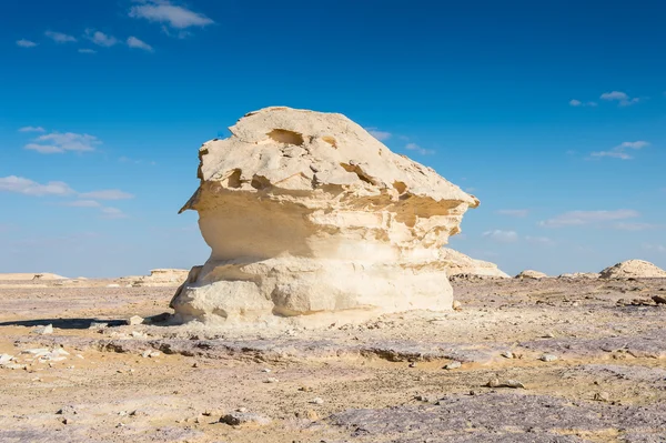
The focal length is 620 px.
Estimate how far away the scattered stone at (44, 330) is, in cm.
1114.1
